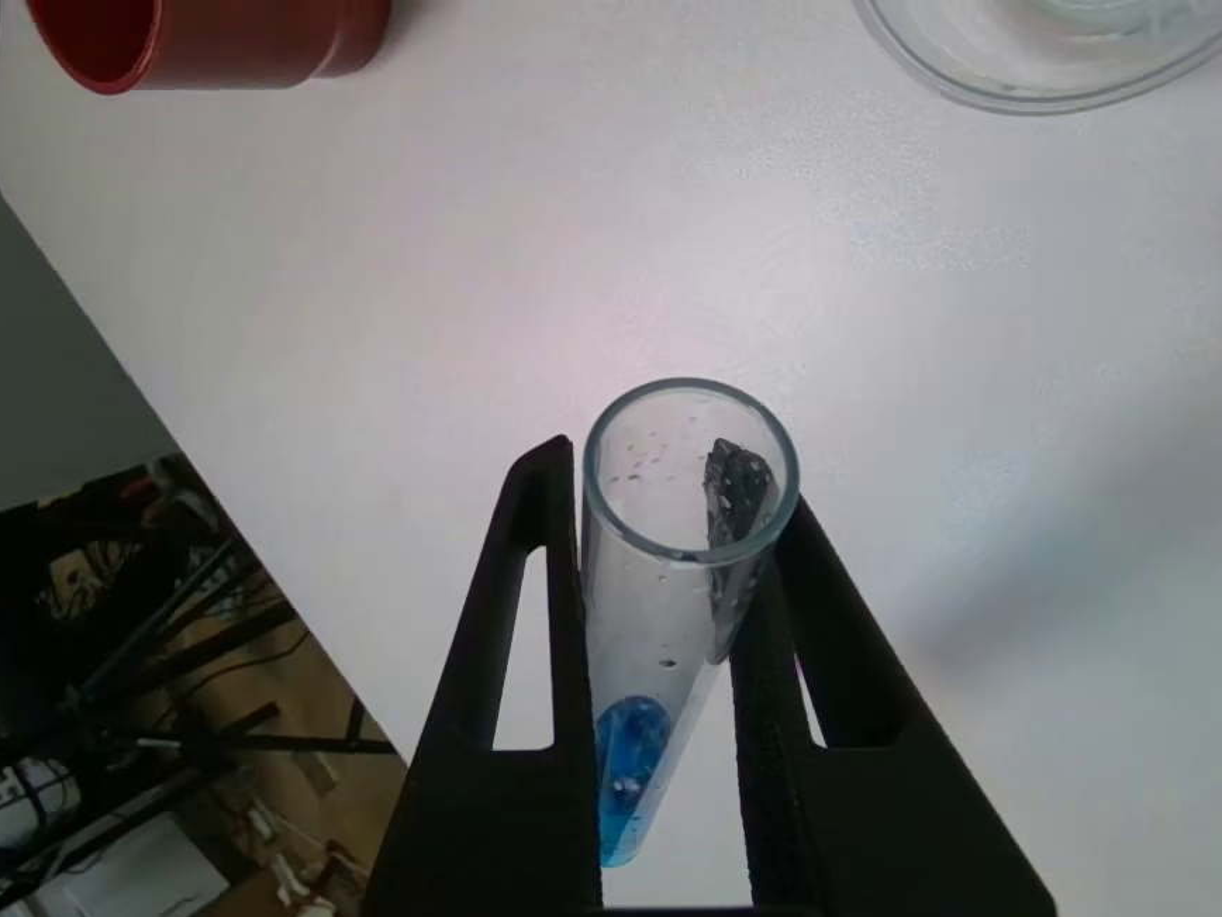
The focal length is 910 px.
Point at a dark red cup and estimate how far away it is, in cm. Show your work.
Pixel: (176, 51)
Edge pixels: (48, 47), (378, 47)
Span in pixels = 378 - 48 = 330 px
Real span: about 10.2 cm
Depth = focal length * real span / span in pixels = 910 * 10.2 / 330 = 28.1 cm
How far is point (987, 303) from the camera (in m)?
0.227
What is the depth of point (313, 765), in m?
2.240
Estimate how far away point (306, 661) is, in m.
2.059
